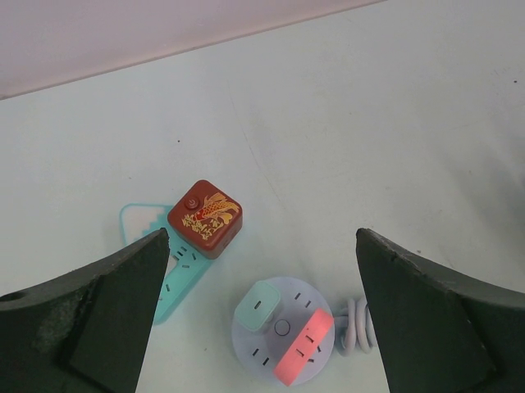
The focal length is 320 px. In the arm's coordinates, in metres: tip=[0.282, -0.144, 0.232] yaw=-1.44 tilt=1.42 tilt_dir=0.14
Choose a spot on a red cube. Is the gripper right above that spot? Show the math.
Red cube: at (207, 217)
Going straight down, the gripper lands at: (279, 308)
Error right in the picture ≈ -0.065 m
Error up in the picture ≈ 0.080 m
Picture right, in the arm's axes = (cos(yaw), sin(yaw)) = (cos(-1.44), sin(-1.44)) = (0.130, -0.991)
Picture up, in the arm's axes = (-sin(yaw), cos(yaw)) = (0.991, 0.130)
Move = error right × picture right + error up × picture up = -0.065 × (0.130, -0.991) + 0.080 × (0.991, 0.130) = (0.071, 0.075) m
Target = tip + move = (0.282, -0.144) + (0.071, 0.075) = (0.353, -0.069) m
Length of the move = √(0.071² + 0.075²) = 0.103 m
Lined up (within 0.02 m)? 0.103 ≥ 0.02, so no
